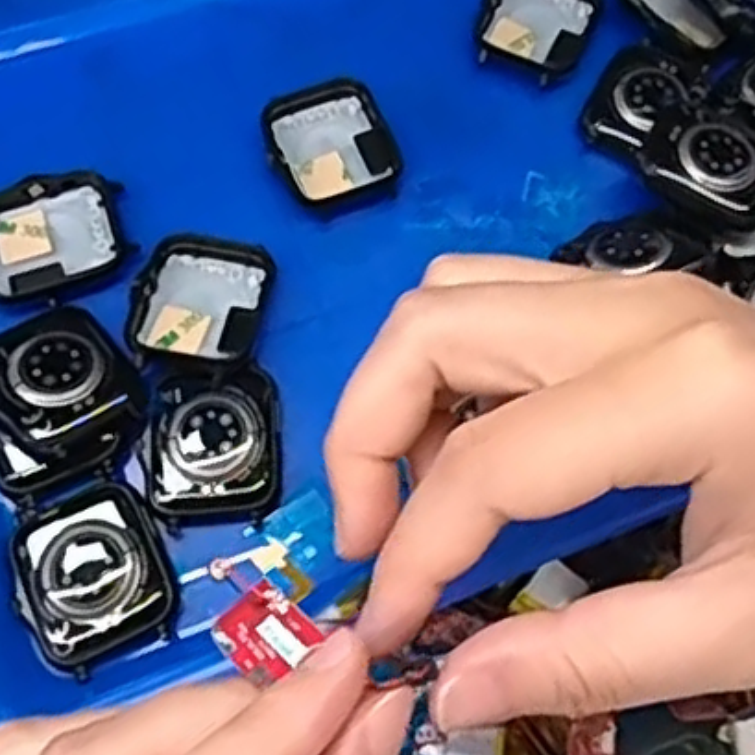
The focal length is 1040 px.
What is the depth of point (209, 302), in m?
0.299
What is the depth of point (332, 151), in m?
0.331
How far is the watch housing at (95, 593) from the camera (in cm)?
27.1
